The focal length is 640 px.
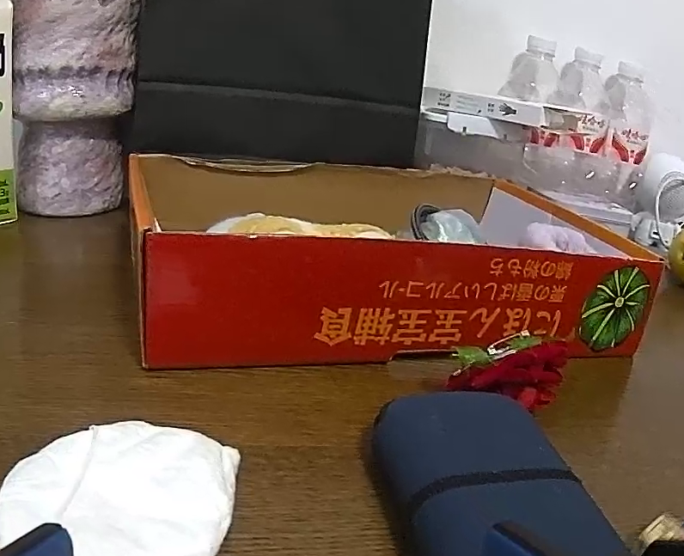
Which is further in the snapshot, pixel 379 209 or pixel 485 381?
pixel 379 209

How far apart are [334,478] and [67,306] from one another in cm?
21.5

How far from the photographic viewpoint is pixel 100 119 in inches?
21.39

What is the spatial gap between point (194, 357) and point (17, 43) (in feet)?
1.236

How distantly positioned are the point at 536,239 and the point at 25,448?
30.2 cm

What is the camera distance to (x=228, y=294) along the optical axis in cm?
30.1

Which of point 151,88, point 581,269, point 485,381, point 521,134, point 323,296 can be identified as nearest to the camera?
point 485,381

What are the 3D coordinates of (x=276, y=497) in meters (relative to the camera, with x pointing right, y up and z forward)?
(-0.024, -0.082, 0.229)

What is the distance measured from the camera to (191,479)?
210mm

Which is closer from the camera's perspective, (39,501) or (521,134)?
(39,501)

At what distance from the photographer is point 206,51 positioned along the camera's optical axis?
1.755 ft

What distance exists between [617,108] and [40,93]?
0.615 m

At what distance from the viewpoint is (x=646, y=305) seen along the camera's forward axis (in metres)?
0.397

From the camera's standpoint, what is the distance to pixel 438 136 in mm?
597

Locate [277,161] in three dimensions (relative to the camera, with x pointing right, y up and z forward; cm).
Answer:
(-5.6, 10.6, 57.3)

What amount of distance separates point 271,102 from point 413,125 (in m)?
0.130

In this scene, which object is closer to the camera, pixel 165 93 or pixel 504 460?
pixel 504 460

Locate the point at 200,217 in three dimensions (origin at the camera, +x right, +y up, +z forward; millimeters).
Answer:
(-114, 50, 512)

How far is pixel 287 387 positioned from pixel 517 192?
334 mm

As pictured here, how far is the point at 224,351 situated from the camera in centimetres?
31.4

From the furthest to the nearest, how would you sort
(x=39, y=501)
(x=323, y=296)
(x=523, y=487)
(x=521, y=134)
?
(x=521, y=134) > (x=323, y=296) > (x=523, y=487) > (x=39, y=501)

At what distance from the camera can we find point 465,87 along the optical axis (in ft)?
2.271

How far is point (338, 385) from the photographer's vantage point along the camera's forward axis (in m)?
0.317
